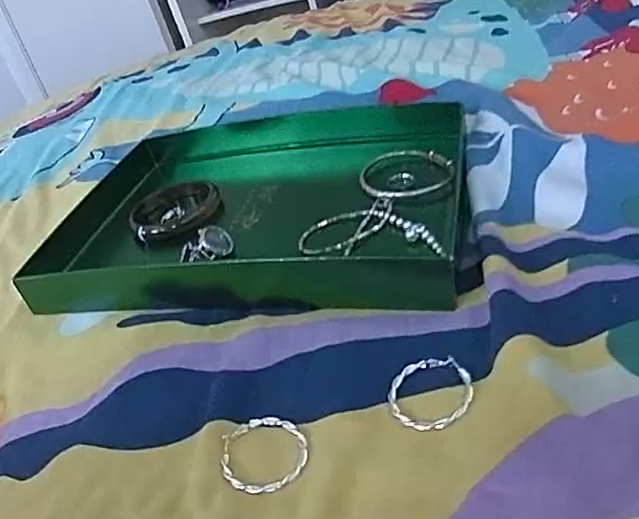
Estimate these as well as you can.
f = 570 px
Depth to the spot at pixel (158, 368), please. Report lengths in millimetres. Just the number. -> 296
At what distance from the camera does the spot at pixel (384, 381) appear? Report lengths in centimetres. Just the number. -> 26.4
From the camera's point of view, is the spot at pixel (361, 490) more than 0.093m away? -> yes
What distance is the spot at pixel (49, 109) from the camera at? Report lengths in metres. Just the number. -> 1.102
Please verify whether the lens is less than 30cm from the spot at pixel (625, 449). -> yes
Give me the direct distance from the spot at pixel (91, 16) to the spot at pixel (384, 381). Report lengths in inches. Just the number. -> 90.5
